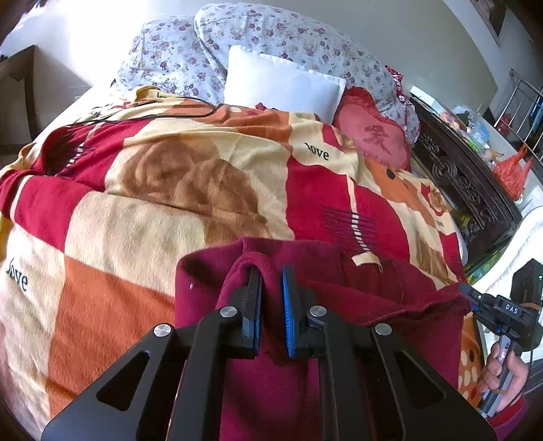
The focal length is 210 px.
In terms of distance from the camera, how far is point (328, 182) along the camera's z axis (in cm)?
37.1

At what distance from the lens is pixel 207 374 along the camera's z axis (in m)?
0.048

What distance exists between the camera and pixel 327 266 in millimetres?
207

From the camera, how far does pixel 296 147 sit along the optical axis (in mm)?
379

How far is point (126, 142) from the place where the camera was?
21.8cm

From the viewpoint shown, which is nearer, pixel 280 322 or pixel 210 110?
pixel 280 322

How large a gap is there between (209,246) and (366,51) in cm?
95.1

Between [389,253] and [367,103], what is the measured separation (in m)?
0.684

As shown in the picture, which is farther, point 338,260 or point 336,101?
point 336,101

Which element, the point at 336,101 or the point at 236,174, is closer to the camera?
the point at 236,174

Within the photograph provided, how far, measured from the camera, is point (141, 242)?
0.533 feet

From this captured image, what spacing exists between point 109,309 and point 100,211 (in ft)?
0.302

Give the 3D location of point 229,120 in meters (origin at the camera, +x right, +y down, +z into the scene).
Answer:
(-0.071, -0.170, 0.328)

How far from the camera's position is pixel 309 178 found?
35.8 cm

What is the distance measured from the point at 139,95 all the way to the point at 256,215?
483 mm

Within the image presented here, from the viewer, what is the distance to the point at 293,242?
203mm

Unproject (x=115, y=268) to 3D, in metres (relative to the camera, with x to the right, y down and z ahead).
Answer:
(-0.137, 0.042, 0.146)
